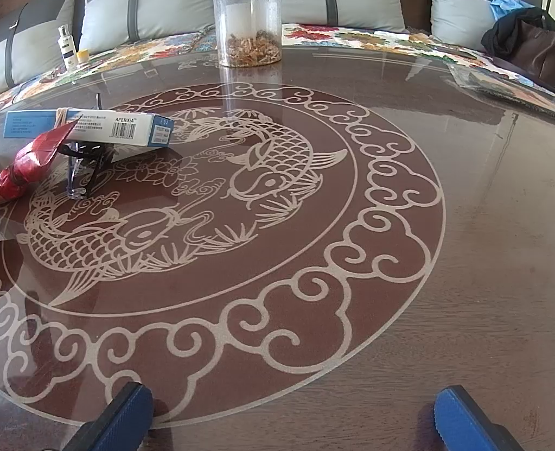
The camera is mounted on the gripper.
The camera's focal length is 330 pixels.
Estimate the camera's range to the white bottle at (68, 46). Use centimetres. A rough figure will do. 84 centimetres.
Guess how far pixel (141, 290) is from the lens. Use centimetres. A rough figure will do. 14 centimetres.
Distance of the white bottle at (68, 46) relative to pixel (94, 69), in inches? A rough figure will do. 8 inches.
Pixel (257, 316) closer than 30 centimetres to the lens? Yep.
